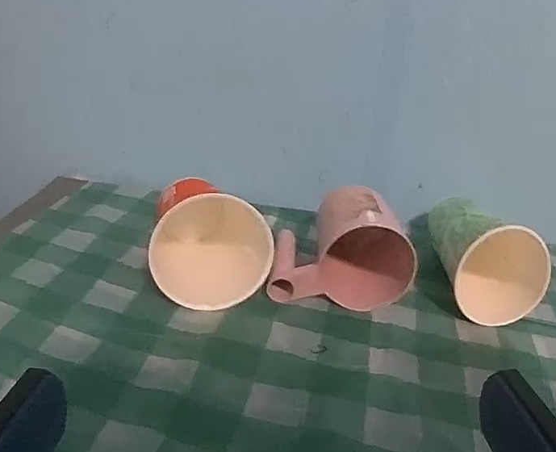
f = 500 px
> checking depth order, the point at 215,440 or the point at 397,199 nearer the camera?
the point at 215,440
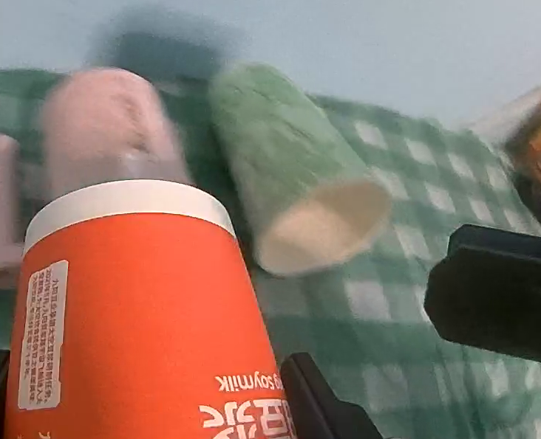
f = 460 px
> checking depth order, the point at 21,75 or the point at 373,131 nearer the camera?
the point at 21,75
